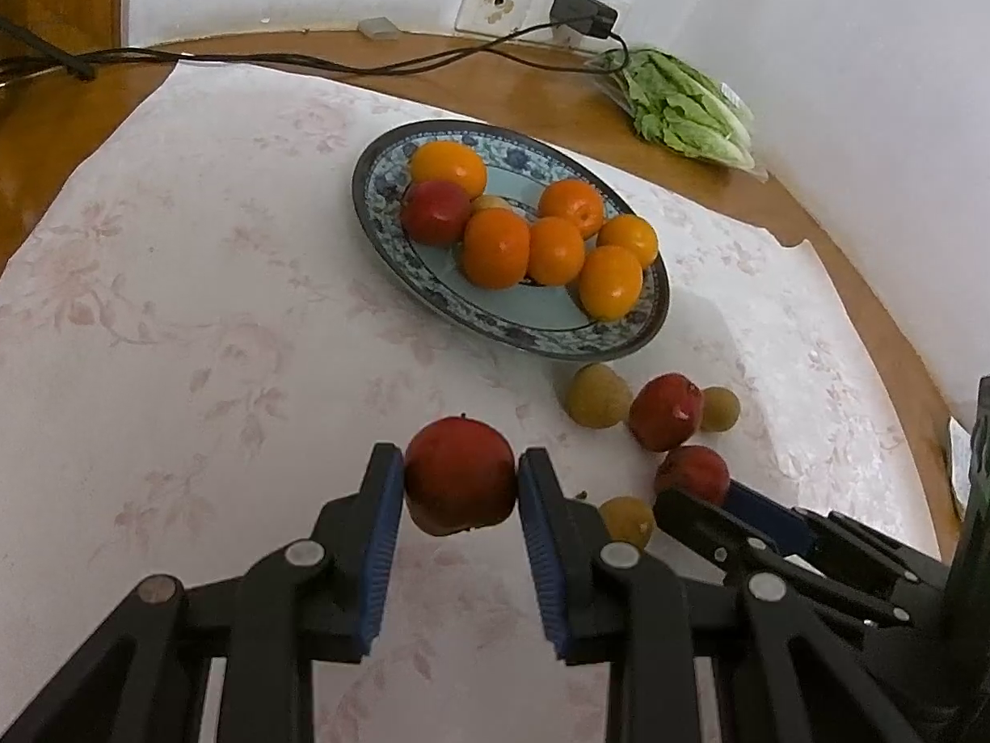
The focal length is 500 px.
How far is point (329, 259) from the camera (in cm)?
21.2
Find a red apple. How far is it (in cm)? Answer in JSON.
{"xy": [437, 208], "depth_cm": 21.1}
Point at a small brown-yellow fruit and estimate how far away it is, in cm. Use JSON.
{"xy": [599, 398], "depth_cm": 18.9}
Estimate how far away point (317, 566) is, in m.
0.075
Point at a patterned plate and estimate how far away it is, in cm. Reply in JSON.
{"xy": [532, 318], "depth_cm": 22.5}
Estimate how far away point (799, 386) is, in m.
0.280
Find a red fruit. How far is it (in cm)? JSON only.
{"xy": [667, 409], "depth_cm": 19.0}
